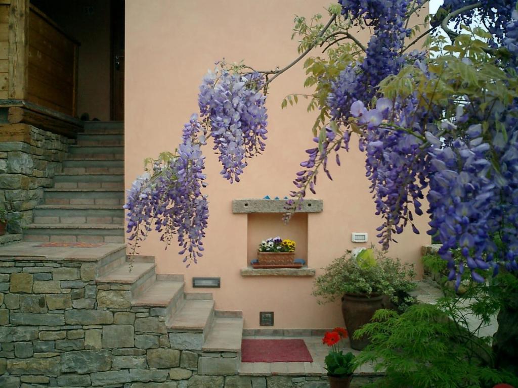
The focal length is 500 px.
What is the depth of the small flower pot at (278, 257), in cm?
475.4
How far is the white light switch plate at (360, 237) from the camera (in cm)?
477.7
